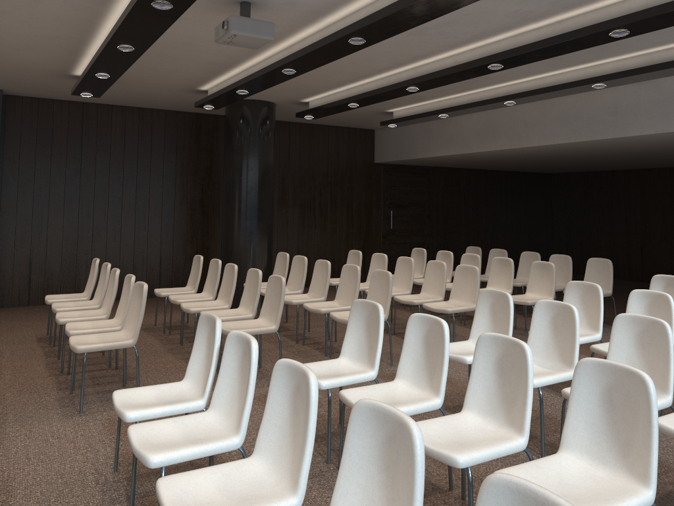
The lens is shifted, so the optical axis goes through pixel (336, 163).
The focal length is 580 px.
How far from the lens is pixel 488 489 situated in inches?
56.6

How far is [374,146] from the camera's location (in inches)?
472

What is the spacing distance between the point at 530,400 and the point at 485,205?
1106cm

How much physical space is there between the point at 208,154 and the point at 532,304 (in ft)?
19.6

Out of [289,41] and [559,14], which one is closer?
[559,14]

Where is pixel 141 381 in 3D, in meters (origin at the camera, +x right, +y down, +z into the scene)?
(-1.71, 1.90, 5.03)

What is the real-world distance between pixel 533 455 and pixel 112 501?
2.49 meters

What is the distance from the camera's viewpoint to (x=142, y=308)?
181 inches

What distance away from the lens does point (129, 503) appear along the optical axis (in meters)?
2.82

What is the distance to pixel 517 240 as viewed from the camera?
1395 cm

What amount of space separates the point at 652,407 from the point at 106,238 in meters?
8.54

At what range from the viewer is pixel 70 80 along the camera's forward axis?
7.61 meters

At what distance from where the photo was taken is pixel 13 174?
28.3 feet

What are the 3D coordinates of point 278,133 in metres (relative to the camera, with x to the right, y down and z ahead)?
(-1.11, -0.57, 10.88)

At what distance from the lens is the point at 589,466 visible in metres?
2.43

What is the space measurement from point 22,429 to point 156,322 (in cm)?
365

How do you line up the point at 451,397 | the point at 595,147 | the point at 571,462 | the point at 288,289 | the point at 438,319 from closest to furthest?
the point at 571,462, the point at 438,319, the point at 451,397, the point at 288,289, the point at 595,147

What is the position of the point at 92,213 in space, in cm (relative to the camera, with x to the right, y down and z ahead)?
(-388, 79, 916)

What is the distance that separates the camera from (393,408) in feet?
6.11

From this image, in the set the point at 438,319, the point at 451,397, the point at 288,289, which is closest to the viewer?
the point at 438,319

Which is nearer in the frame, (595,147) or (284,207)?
(595,147)

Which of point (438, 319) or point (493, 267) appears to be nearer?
point (438, 319)

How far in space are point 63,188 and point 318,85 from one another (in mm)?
4444
